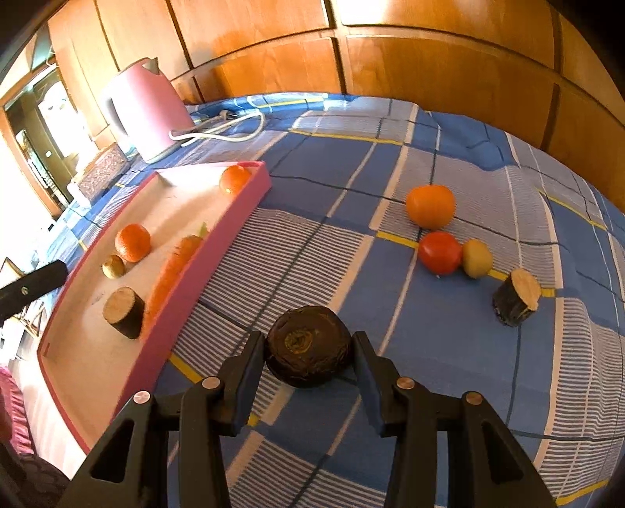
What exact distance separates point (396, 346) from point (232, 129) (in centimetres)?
45.1

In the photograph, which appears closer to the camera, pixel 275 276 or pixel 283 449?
pixel 283 449

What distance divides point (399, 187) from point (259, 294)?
16.3 centimetres

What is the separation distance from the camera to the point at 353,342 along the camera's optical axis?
0.112 m

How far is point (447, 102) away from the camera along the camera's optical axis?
0.277 meters

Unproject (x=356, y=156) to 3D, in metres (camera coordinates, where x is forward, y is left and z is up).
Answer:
(0.251, -0.057, 0.135)

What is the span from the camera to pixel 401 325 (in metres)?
0.135

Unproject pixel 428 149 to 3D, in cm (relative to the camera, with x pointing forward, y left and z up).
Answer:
(23.8, -14.7, 15.0)

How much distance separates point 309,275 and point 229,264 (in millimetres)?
67

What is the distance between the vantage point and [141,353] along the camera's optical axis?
0.118 metres

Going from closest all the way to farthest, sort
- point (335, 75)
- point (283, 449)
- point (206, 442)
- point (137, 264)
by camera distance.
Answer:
point (206, 442) → point (283, 449) → point (137, 264) → point (335, 75)

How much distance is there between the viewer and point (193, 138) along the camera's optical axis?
405 mm

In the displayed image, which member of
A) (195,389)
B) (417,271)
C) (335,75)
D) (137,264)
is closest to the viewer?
(195,389)

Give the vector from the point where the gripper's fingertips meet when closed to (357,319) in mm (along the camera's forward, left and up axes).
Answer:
(14, -29, 8)

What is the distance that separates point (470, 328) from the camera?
12.4 centimetres

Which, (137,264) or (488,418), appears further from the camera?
(137,264)

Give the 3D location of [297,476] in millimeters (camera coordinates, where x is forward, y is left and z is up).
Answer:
(92, 5, -106)

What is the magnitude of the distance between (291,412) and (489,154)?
0.332m

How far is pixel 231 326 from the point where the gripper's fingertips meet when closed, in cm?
5.6

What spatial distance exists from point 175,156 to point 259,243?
347mm

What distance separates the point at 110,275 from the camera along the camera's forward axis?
0.608 ft

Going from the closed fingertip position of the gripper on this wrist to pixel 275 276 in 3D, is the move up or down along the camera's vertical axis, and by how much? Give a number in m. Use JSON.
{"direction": "up", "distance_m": 0.034}

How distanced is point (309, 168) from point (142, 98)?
405mm

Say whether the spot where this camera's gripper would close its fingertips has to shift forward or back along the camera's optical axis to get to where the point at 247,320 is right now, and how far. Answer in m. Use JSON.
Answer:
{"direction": "forward", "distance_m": 0.024}

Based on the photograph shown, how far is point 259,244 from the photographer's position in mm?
194

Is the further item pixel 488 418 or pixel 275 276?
pixel 275 276

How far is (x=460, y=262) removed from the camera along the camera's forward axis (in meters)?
0.138
